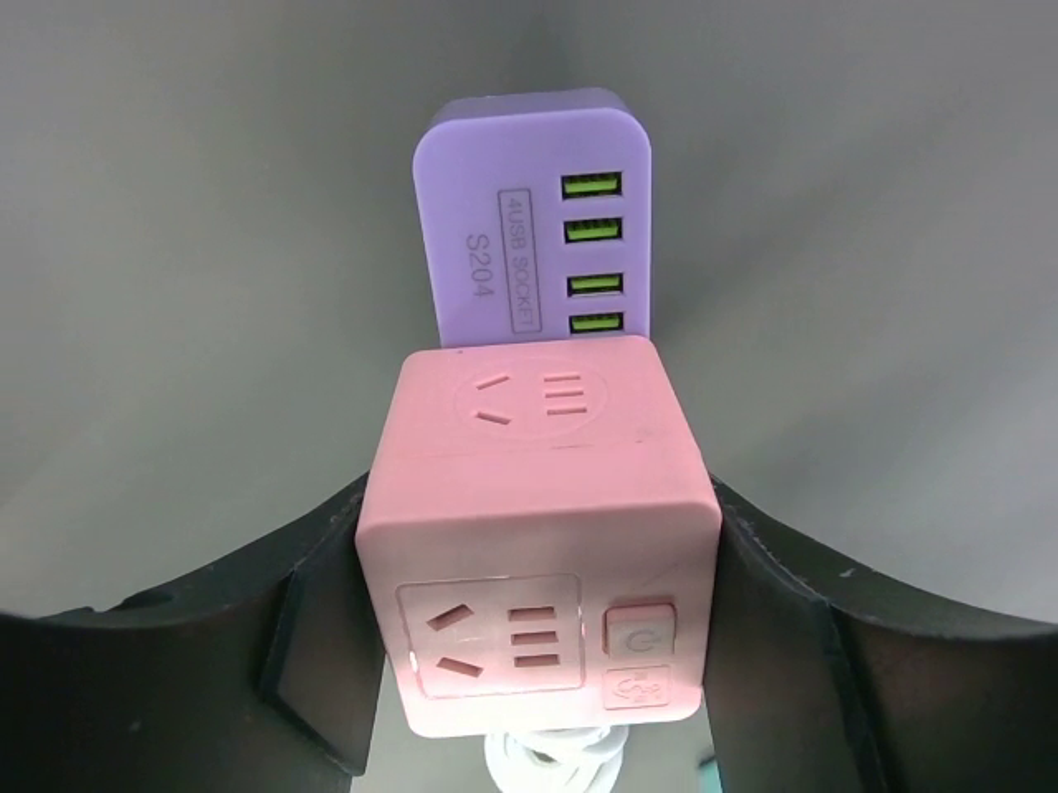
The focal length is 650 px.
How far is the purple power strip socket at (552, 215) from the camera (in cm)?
13.4
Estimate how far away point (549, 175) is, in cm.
12.8
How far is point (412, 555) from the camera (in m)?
0.104
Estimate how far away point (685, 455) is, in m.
0.112
